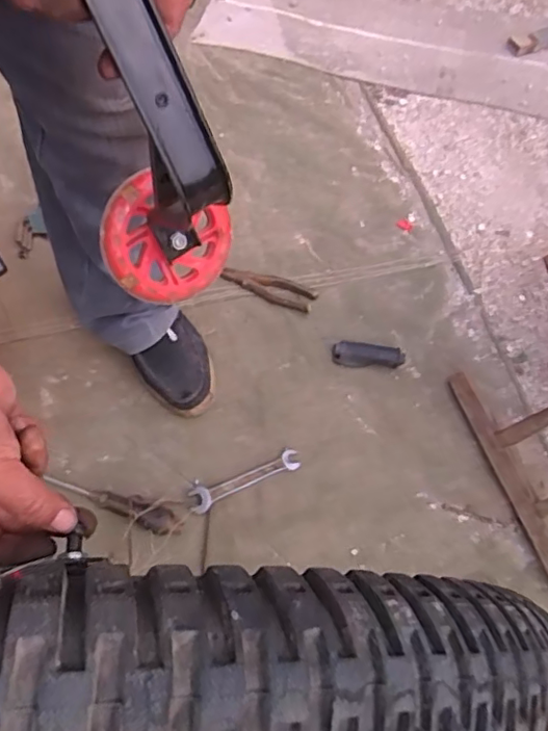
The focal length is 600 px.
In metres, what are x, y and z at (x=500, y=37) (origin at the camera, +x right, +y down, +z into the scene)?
(0.486, -0.704, 1.271)

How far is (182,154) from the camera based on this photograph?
0.330m

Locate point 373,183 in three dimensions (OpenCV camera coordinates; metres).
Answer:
(0.179, -0.328, 1.068)

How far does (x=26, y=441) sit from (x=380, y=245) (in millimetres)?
770

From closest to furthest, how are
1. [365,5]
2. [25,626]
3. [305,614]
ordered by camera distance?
1. [25,626]
2. [305,614]
3. [365,5]

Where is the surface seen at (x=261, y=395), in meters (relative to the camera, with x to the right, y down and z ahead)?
(-0.019, 0.043, 0.868)

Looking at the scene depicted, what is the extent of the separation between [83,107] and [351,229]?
1.912ft

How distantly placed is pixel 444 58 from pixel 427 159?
10.94 inches

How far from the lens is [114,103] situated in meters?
0.512

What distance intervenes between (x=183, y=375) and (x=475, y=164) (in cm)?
68.3

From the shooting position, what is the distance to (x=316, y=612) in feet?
0.474

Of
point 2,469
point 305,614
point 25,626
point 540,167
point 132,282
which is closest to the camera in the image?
point 25,626

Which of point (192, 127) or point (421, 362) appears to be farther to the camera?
point (421, 362)

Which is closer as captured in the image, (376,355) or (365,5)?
(376,355)

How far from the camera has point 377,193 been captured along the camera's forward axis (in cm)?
106.0

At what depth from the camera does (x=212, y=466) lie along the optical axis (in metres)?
0.797

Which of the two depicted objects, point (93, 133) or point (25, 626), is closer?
point (25, 626)

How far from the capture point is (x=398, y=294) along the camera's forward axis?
0.965 meters

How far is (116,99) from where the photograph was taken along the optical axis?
0.508 metres

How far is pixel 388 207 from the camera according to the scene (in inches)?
41.28

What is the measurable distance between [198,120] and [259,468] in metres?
0.552

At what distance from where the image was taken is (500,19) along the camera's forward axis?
130.5cm

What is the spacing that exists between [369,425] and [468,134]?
64.3cm
